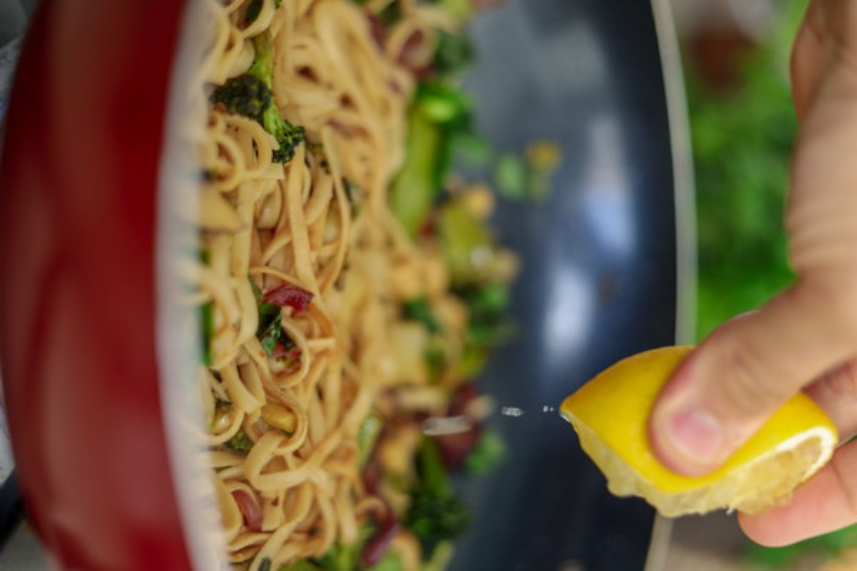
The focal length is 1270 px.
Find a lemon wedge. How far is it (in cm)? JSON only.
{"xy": [672, 491], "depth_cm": 29.7}
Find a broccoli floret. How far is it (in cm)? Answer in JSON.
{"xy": [260, 99], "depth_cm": 28.6}
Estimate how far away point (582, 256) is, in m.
0.440
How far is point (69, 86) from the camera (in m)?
0.214
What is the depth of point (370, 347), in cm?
39.5
